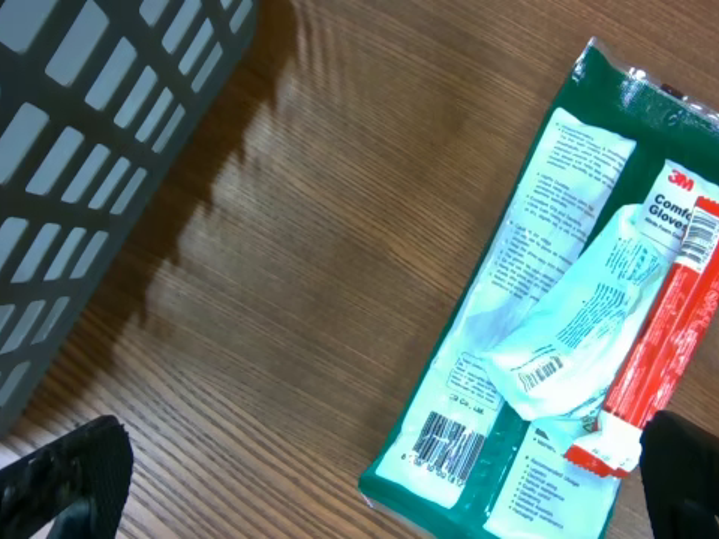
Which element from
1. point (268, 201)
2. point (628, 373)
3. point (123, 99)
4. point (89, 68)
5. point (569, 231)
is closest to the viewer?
point (89, 68)

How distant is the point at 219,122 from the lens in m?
0.299

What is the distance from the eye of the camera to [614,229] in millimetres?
249

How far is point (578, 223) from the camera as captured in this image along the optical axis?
274 millimetres

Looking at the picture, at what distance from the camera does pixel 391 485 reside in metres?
0.269

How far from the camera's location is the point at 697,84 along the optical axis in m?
0.295

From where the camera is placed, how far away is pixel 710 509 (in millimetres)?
68

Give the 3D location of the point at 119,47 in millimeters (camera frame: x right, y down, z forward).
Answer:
(-90, -83, 186)

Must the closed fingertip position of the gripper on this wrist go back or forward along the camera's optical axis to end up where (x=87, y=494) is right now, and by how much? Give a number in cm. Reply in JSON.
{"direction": "back", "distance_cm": 1.7}

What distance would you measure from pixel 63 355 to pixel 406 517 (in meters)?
0.218

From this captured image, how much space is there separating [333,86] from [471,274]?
14.3 cm

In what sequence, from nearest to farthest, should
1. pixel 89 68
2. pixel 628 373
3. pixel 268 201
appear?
pixel 89 68 → pixel 628 373 → pixel 268 201

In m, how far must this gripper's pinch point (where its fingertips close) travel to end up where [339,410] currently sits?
0.199

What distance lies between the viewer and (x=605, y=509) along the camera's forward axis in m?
0.265

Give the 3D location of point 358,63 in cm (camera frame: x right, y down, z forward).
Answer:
(0.0, -12.7, 30.0)

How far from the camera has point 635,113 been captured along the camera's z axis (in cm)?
28.3

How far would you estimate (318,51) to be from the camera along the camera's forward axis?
0.300 meters

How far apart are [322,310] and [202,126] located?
0.435 feet

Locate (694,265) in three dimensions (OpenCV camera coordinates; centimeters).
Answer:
(16.8, -0.2, 23.2)

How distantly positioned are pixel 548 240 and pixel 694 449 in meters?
0.213

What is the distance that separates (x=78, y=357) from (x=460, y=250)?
23.4cm

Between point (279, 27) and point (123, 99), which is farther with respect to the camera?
point (279, 27)

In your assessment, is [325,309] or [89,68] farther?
[325,309]

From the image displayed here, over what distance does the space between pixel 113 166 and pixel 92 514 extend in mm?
189

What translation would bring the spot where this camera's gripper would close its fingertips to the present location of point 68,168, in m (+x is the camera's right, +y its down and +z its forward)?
(-0.120, -0.074, 0.104)

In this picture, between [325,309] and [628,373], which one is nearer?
[628,373]

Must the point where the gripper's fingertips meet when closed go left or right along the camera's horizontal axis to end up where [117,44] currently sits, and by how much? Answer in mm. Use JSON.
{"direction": "left", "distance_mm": 95}
